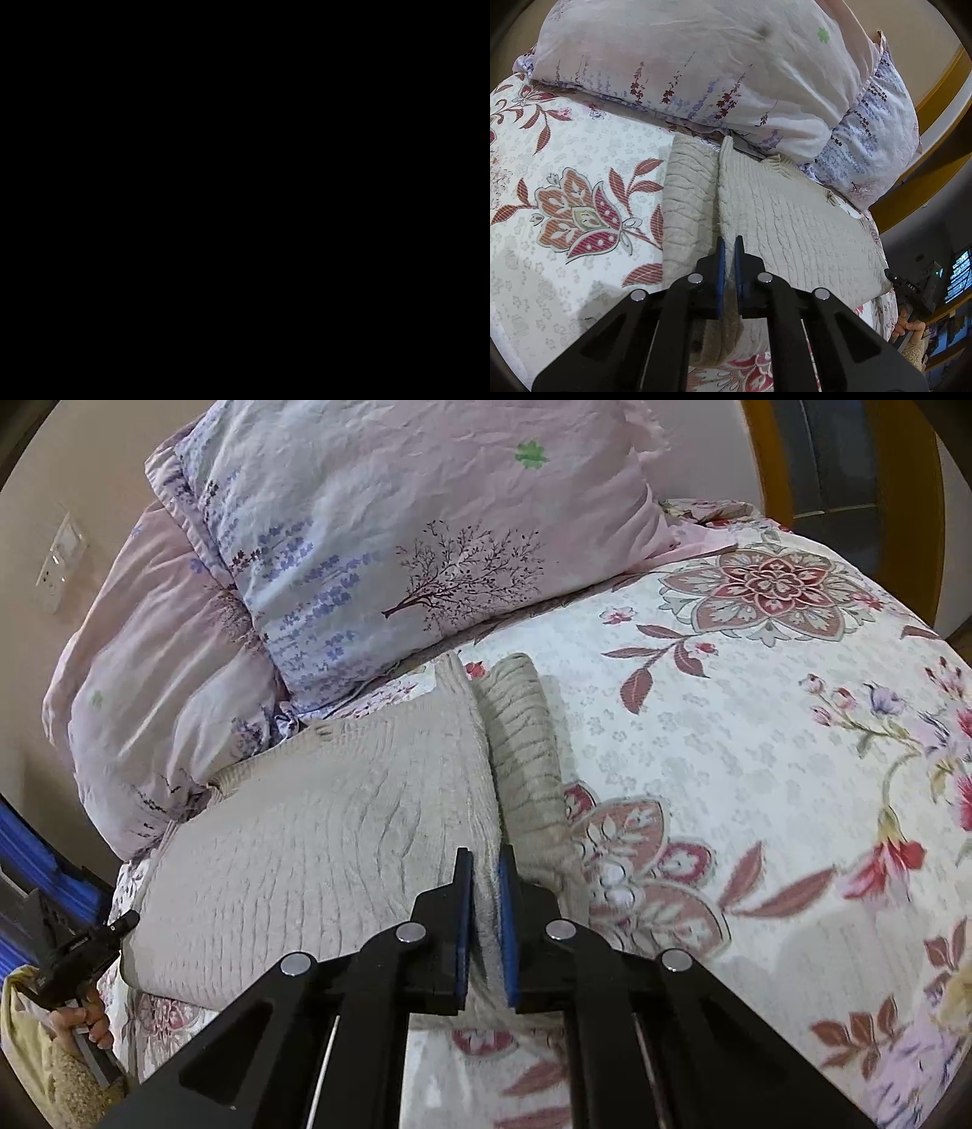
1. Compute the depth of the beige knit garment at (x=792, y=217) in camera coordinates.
20.6 centimeters.
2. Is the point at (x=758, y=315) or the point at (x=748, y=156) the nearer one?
The point at (x=758, y=315).
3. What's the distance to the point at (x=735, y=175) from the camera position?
19.8 centimeters.
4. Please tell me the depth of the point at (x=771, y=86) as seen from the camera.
18.1 centimeters.
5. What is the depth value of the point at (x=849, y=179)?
39.2 centimeters.
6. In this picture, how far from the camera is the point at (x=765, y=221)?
17.7 centimeters.
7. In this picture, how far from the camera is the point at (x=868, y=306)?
24.0 centimeters.
